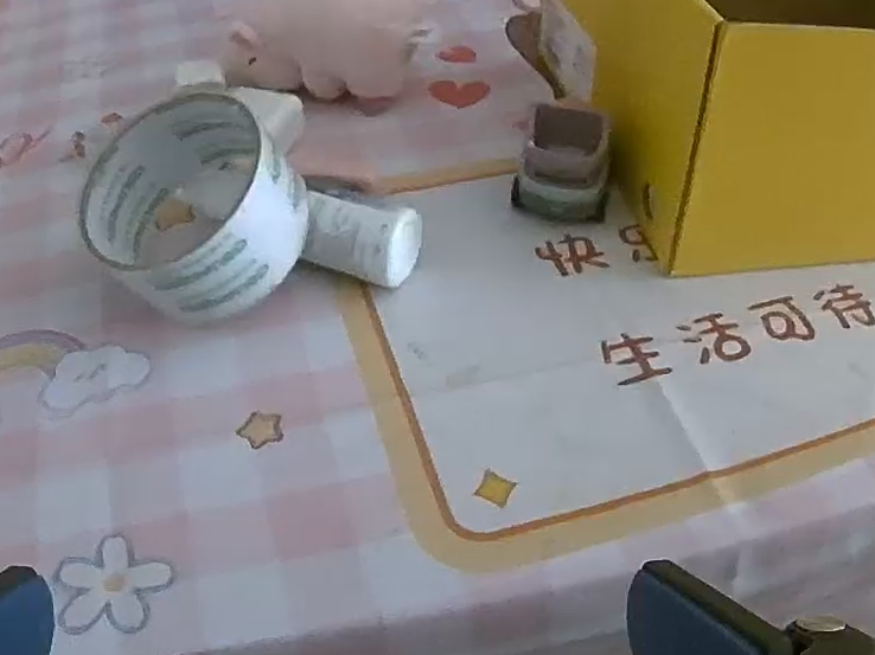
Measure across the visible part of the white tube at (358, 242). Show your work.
Actual size ≈ 3.2 cm
Edge pixels: (350, 276), (369, 196)
Apparent size = √((369 − 350)² + (276 − 196)²) = 82 px
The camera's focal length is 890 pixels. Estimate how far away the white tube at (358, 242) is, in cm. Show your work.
Depth = focal length × actual size / apparent size = 890 × 3.2 / 82 = 34.7 cm
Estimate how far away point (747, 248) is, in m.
0.346
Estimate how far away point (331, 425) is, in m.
0.311
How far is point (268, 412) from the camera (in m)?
0.317
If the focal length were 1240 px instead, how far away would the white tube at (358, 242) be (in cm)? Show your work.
Depth = focal length × actual size / apparent size = 1240 × 3.2 / 82 = 48.4 cm
